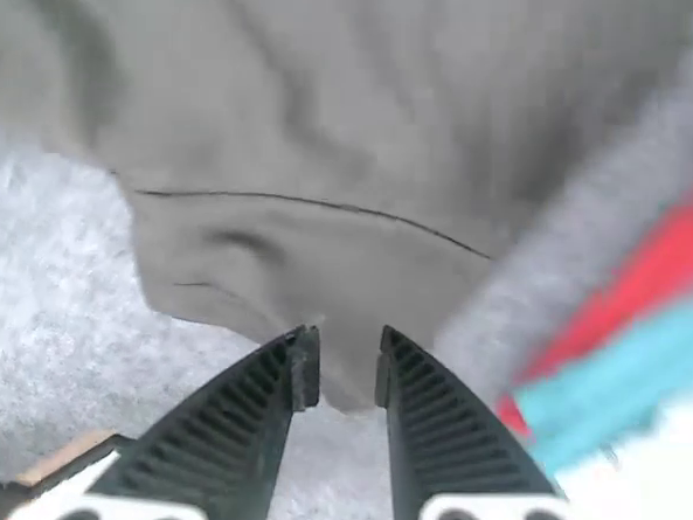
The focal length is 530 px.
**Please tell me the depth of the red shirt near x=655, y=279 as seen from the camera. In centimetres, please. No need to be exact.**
20 centimetres

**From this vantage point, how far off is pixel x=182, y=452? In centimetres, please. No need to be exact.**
9 centimetres

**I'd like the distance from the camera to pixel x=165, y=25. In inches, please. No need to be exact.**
7 inches

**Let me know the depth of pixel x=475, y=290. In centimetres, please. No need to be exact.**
21 centimetres

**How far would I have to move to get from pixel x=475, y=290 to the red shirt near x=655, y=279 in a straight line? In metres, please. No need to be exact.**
0.07 metres

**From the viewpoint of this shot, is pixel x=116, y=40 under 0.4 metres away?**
yes

